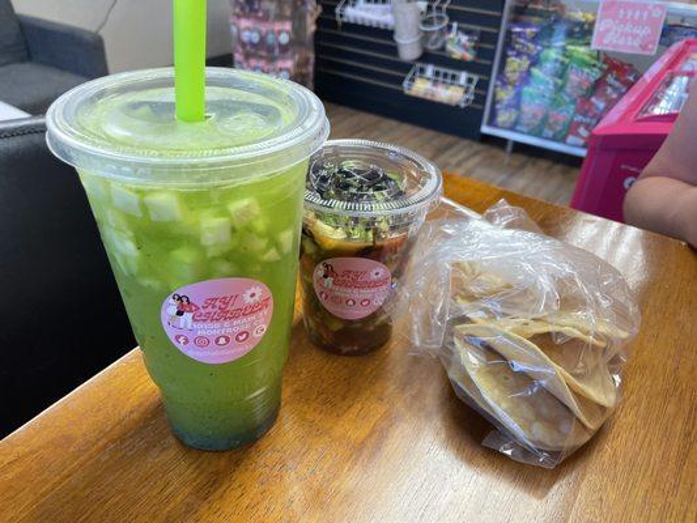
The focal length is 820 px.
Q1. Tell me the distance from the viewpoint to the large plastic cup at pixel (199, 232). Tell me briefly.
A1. About 370 mm from the camera.

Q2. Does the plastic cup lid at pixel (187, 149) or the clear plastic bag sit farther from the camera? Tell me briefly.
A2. The farther one is the clear plastic bag.

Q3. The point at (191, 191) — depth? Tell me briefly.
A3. Somewhere near 361 mm.

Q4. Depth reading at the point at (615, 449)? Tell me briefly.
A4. Roughly 451 mm.

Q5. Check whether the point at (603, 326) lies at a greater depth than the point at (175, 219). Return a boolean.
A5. true

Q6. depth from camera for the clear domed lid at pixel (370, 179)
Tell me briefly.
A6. I'd estimate 489 mm.

